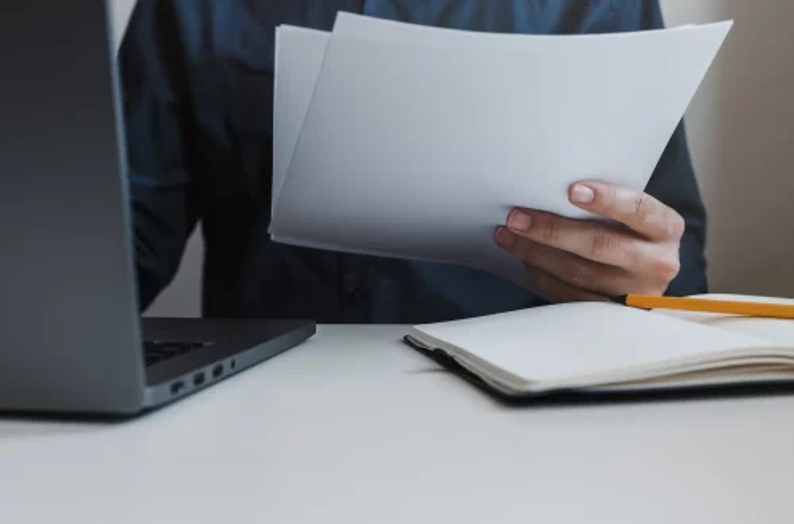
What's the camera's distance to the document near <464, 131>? approximately 74.1 cm
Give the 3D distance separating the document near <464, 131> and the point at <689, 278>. approximately 41.8 cm
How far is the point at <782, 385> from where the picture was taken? approximately 63.6 cm
